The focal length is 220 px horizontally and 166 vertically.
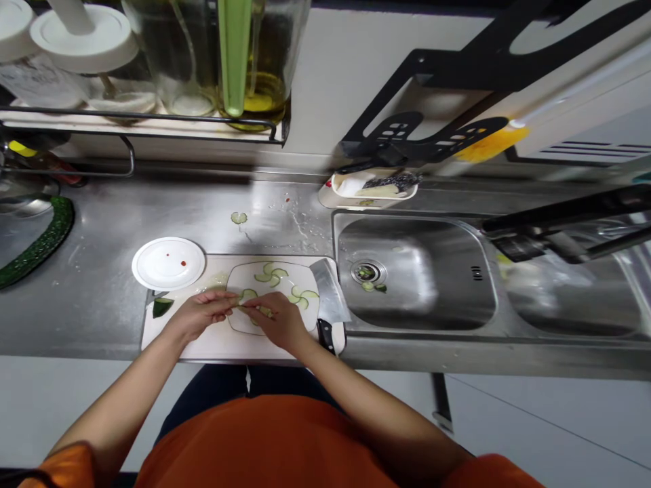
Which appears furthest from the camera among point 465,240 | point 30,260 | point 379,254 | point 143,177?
point 379,254

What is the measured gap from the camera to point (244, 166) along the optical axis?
46.6 cm

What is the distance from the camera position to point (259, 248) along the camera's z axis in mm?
465

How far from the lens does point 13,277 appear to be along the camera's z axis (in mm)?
237

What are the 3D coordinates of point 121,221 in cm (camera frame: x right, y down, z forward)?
(-44.9, -6.9, 36.5)

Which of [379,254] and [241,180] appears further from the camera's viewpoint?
[379,254]

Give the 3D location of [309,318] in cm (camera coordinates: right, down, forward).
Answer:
(-3.3, 19.4, 44.7)

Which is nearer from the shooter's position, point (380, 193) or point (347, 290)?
point (380, 193)

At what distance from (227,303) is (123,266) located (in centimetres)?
27.2

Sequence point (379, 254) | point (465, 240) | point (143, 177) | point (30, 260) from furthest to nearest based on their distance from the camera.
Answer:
1. point (379, 254)
2. point (465, 240)
3. point (143, 177)
4. point (30, 260)

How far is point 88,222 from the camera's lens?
0.332m

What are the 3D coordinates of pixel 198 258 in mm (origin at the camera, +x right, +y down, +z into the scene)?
(-248, 40, 384)

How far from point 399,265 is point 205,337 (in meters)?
0.648

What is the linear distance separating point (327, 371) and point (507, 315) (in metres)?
0.531

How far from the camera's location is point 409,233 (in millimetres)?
788

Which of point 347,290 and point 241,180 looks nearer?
point 241,180

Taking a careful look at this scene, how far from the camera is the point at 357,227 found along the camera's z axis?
75.7 centimetres

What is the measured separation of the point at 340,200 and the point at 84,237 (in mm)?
593

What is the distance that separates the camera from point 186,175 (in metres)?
0.437

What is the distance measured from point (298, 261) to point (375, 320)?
0.388 meters

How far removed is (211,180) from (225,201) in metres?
0.081

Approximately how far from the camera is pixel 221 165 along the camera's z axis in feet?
1.480

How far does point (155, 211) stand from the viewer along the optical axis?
15.77 inches
